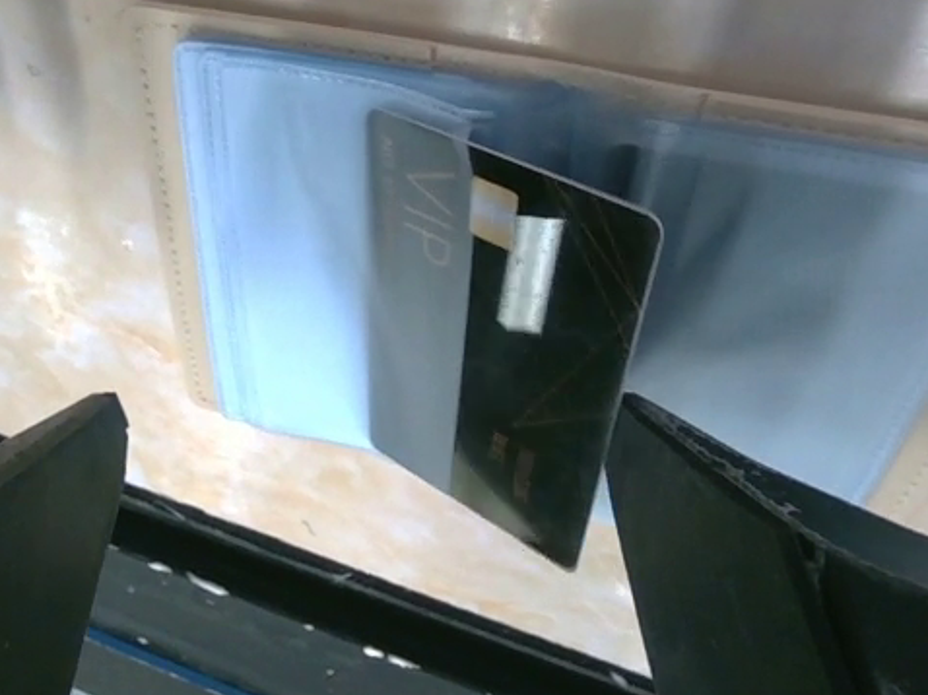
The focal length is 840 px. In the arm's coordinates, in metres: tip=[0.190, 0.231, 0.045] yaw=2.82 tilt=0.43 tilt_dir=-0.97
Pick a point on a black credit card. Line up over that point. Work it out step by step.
Black credit card: pixel (513, 257)
Spot straight below the gripper: (402, 335)
Offset right in the image ~ 0.020 m
Offset up in the image ~ 0.028 m
Image right, in the arm's axes = (cos(yaw), sin(yaw)) = (cos(2.82), sin(2.82)) = (-0.949, 0.316)
Image up, in the arm's axes = (-sin(yaw), cos(yaw)) = (-0.316, -0.949)
Move = offset right * image right + offset up * image up = 0.020 * (-0.949, 0.316) + 0.028 * (-0.316, -0.949) = (-0.028, -0.020) m
New position = tip + move = (0.190, 0.231) + (-0.028, -0.020) = (0.162, 0.211) m
Length of the move = sqrt((-0.028)**2 + (-0.020)**2) = 0.034 m
Already lined up (within 0.02 m)? 0.034 >= 0.02, so no
